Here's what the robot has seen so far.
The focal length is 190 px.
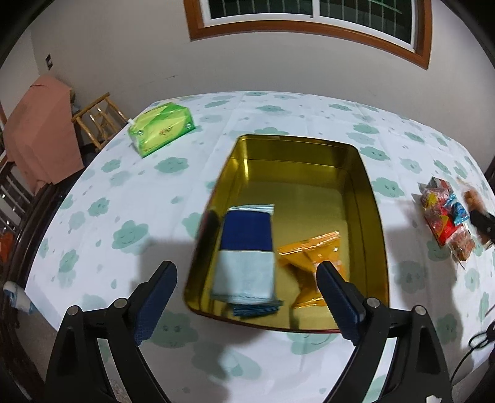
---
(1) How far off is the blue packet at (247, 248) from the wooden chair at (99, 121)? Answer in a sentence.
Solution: The real-world distance between the wooden chair at (99, 121) and the blue packet at (247, 248) is approximately 1794 millimetres.
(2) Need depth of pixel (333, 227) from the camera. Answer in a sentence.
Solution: Along the camera's viewing axis, pixel (333, 227) is 218 millimetres out.
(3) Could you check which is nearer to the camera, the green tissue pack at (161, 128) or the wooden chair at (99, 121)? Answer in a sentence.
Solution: Between the wooden chair at (99, 121) and the green tissue pack at (161, 128), the nearer to the camera turns out to be the green tissue pack.
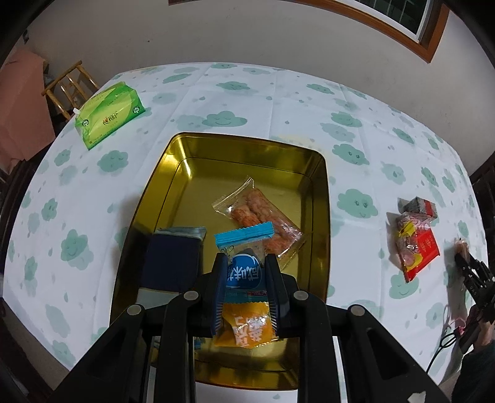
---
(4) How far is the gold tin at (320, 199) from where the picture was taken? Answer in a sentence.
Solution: From the viewpoint of this photo, the gold tin at (320, 199) is 191 millimetres away.
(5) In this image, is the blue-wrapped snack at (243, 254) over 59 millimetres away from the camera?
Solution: yep
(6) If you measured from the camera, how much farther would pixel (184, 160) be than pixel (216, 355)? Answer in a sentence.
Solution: From the viewpoint, pixel (184, 160) is farther than pixel (216, 355) by approximately 84 millimetres.
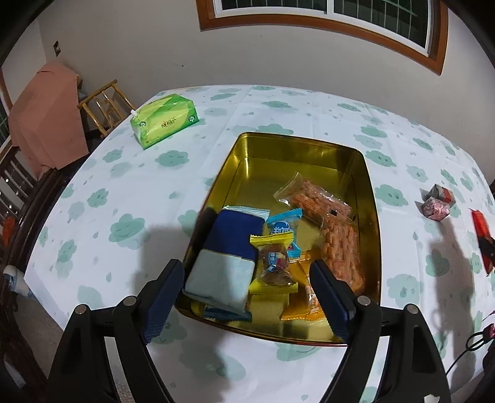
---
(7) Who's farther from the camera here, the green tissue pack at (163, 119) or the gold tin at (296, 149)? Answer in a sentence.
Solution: Given the green tissue pack at (163, 119) and the gold tin at (296, 149), the farther one from the lens is the green tissue pack.
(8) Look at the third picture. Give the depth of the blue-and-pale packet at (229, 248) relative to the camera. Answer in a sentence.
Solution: In camera coordinates, the blue-and-pale packet at (229, 248) has a depth of 179 millimetres.
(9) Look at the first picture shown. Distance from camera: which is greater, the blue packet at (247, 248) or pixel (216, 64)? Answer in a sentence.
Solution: Looking at the blue packet at (247, 248) and pixel (216, 64), the one further back is pixel (216, 64).
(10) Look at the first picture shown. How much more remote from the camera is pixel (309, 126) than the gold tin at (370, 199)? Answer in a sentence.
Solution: From the camera, pixel (309, 126) is more distant than the gold tin at (370, 199) by 174 millimetres.
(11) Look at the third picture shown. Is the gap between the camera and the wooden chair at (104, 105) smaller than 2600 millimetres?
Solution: yep
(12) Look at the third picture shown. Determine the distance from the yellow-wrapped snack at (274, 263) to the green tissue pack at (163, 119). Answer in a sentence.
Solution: The direct distance between the yellow-wrapped snack at (274, 263) and the green tissue pack at (163, 119) works out to 343 millimetres.
